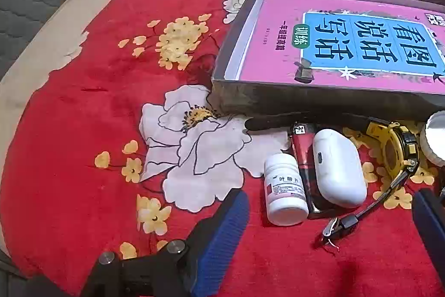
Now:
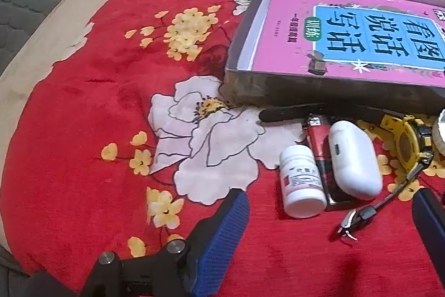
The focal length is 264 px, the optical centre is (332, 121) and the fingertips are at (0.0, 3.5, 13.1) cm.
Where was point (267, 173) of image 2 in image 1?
[252, 181]
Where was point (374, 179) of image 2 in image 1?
[358, 187]
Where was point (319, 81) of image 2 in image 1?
[305, 90]
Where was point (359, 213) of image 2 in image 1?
[341, 222]
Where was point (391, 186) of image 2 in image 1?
[376, 193]
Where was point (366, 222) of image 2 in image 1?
[348, 231]
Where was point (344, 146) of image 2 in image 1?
[327, 155]
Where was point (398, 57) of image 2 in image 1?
[386, 63]
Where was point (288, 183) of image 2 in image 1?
[271, 191]
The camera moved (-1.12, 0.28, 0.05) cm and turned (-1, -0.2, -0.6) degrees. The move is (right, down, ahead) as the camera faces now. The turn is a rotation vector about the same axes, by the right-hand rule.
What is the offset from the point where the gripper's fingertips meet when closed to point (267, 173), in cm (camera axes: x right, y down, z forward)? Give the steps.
Same point in image 1: (252, 181)
Lens distortion: too large to triangulate
Estimated depth ≈ 18.5 cm
Right of the camera ≈ -4.7 cm
Down from the camera ≈ 3.7 cm
Offset = (right, down, depth) − fingertips = (-4.7, 3.7, 18.5) − (0.0, 3.5, 13.1) = (-4.7, 0.2, 5.4) cm
Between the fingers? no
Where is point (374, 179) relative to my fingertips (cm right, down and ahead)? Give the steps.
Same point in image 1: (358, 187)
Lens distortion: small
Corrected for the turn = (358, 187) rotated by (1, 0.2, 0.6) degrees = (358, 182)
Disparity in x = 358 − 374 = -16 px
Pixels from centre = 358 − 332 = 26 px
Depth = (focal length × move right − pixels from centre × move ahead) ÷ disparity = (264 × (-1.12) − 26 × 0.05) ÷ (-16) = (-295.68 − 1.3) ÷ (-16) = -296.98 ÷ (-16) = 18.6 cm
Right of the camera = (x − centre x) × depth ÷ focal length = (374 − 332) × 18.6 ÷ 264 = 3.0 cm
Down from the camera = (y − centre y) × depth ÷ focal length = (179 − 121) × 18.6 ÷ 264 = 4.1 cm
Offset = (right, down, depth) − fingertips = (3.0, 4.1, 18.6) − (0.0, 3.5, 13.1) = (3.0, 0.6, 5.5) cm
Between the fingers? no
